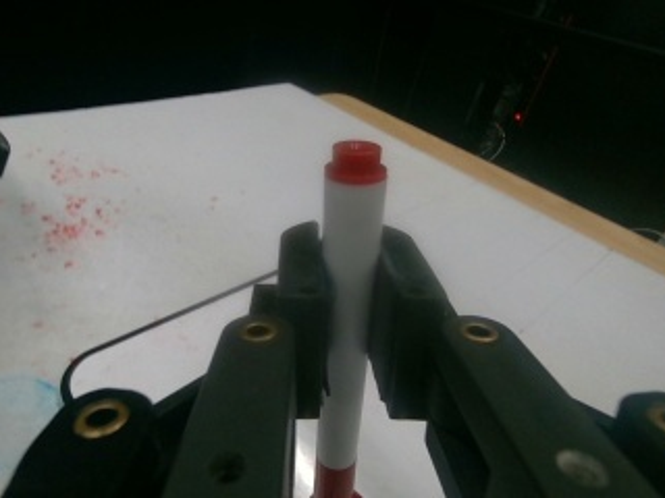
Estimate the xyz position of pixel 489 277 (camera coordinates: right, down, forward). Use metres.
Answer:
(0.102, 0.018, 0.302)

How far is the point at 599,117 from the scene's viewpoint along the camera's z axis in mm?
1656

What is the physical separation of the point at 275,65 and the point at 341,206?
146.3 cm

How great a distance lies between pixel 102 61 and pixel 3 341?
1036 millimetres

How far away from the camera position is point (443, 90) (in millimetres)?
1486

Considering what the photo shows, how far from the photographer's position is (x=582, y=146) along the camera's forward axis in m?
1.72

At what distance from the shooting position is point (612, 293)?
1.030ft

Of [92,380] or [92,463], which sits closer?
[92,463]

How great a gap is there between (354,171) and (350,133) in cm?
39.5

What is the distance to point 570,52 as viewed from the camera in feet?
5.65

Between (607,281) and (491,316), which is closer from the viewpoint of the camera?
(491,316)

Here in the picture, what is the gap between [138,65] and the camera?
3.611ft

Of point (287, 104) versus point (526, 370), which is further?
point (287, 104)

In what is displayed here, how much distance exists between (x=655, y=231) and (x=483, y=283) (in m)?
1.55

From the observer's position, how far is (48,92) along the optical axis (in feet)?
3.12

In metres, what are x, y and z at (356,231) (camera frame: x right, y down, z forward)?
(0.004, -0.003, 0.085)

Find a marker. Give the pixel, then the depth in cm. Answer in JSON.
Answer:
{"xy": [354, 301], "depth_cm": 9.0}

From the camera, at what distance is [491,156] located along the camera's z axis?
191.0cm
